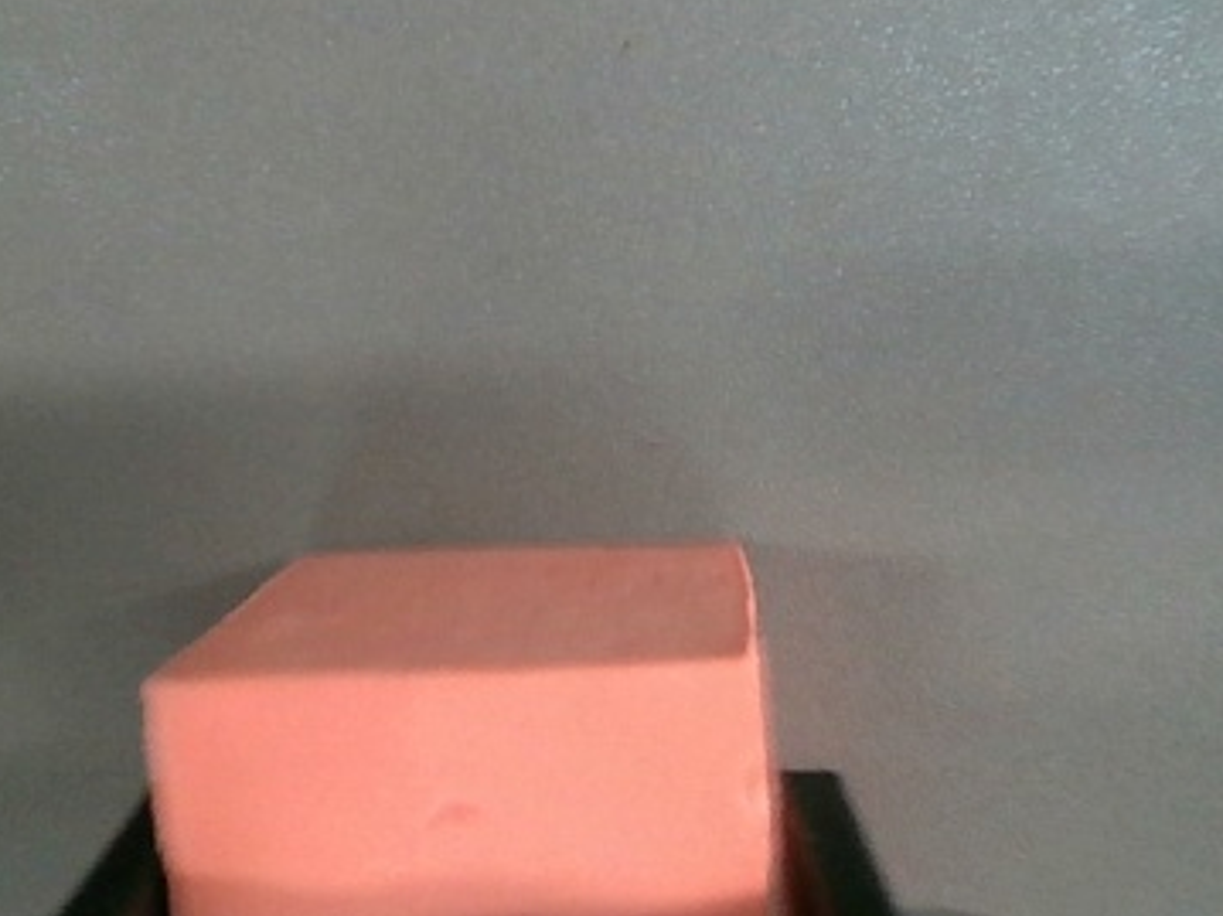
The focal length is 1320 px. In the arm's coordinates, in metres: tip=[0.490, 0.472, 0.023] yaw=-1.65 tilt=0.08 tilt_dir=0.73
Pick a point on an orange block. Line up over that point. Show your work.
Orange block: pixel (458, 754)
Where the gripper would land: (497, 825)
Gap right in the picture ≈ 0.001 m
Gap up in the picture ≈ 0.024 m
Picture right, in the arm's axes = (cos(yaw), sin(yaw)) = (cos(-1.65), sin(-1.65)) = (-0.079, -0.997)
Picture up, in the arm's axes = (-sin(yaw), cos(yaw)) = (0.997, -0.079)
Move = gap right × picture right + gap up × picture up = 0.001 × (-0.079, -0.997) + 0.024 × (0.997, -0.079) = (0.024, -0.003) m
Target = tip + move = (0.490, 0.472) + (0.024, -0.003) = (0.514, 0.469) m
Distance to move = √(0.024² + (-0.003)²) = 0.024 m
Lined up to begin with (within 0.02 m)? 0.024 ≥ 0.02, so no
